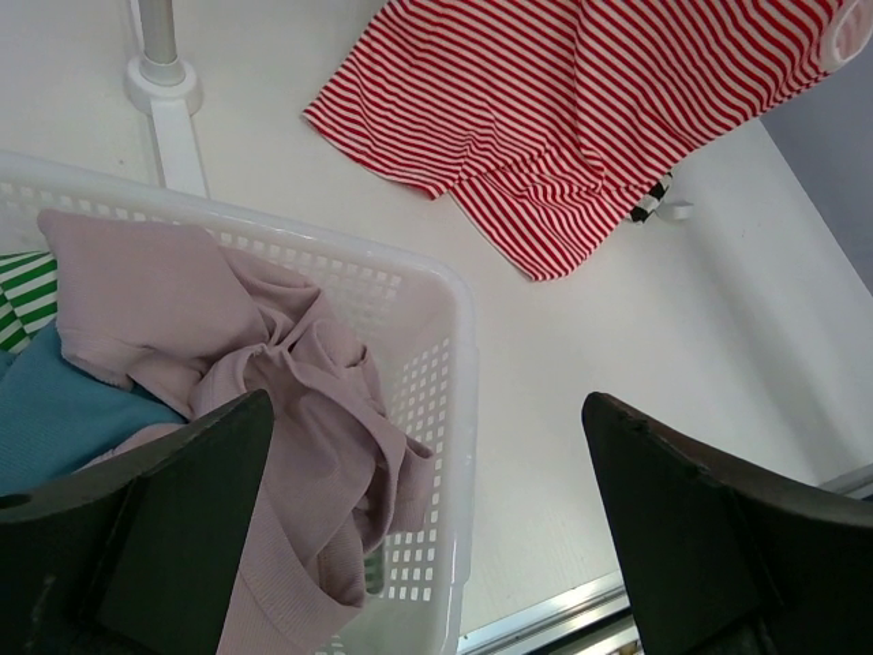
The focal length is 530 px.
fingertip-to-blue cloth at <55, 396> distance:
20.4 centimeters
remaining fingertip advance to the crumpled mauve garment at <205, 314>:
10.8 centimeters
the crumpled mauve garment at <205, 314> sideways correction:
left: 12.3 centimeters
